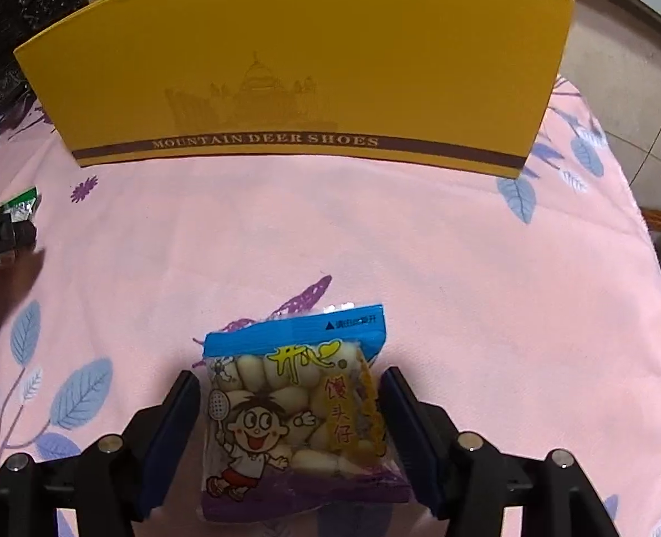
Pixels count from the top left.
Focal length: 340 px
Which is nearer to the camera, would you say: the point at (x=455, y=149) or the point at (x=143, y=342)?
Answer:
The point at (x=143, y=342).
Which is nearer to the camera, would you say: the point at (x=152, y=464) or the point at (x=520, y=214)?
Answer:
The point at (x=152, y=464).
Which is nearer to the camera, would you say: the point at (x=542, y=377) or the point at (x=295, y=476)?
Answer:
The point at (x=295, y=476).
What's the range from the camera to the point at (x=491, y=100), in mm?
Answer:
145 mm.
For the log: distance between the point at (x=542, y=377) and the point at (x=152, y=464), in mm?
Answer:
146 mm.
